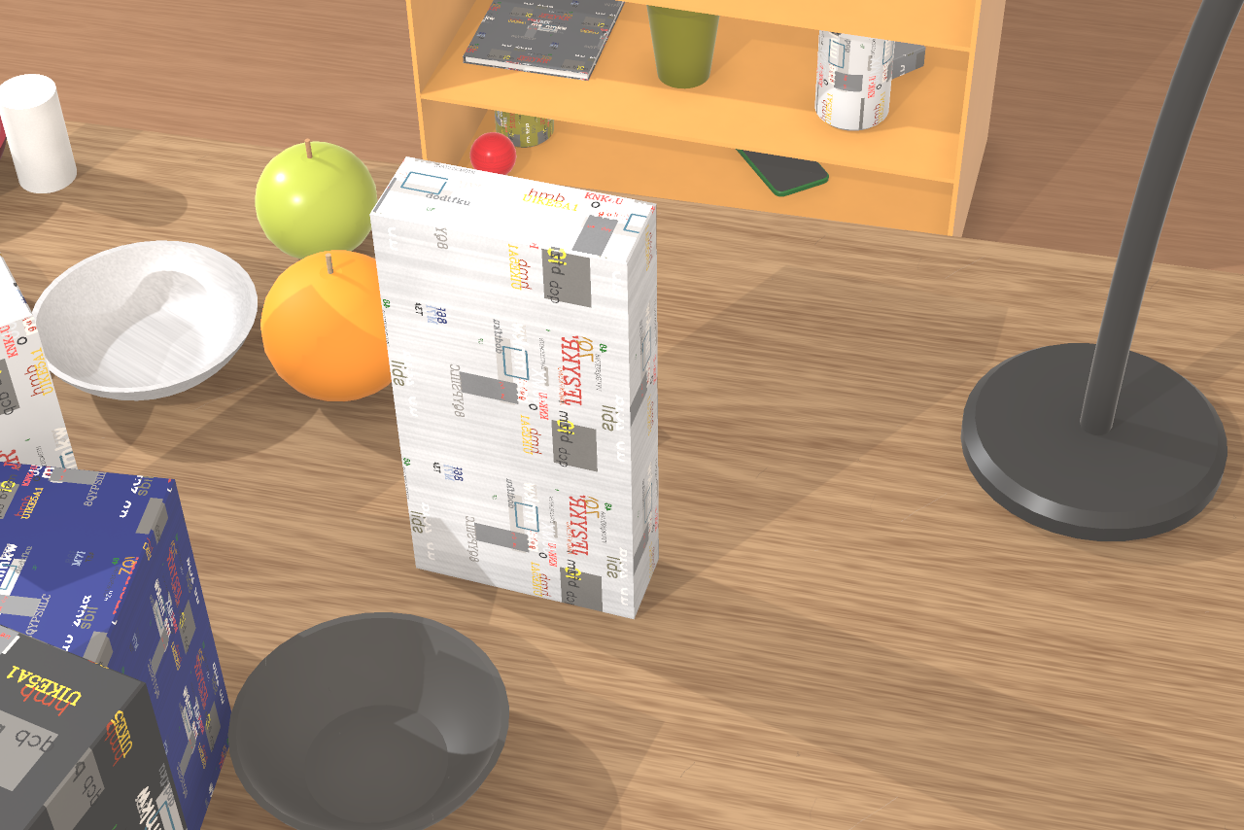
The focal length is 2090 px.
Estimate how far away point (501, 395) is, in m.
0.802
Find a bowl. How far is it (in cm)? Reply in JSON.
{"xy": [145, 319], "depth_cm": 100.5}
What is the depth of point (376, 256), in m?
0.771
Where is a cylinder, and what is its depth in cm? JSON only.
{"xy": [37, 133], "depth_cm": 105.6}
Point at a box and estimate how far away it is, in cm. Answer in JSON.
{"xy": [524, 380], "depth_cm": 79.2}
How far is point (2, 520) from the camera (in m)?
0.720
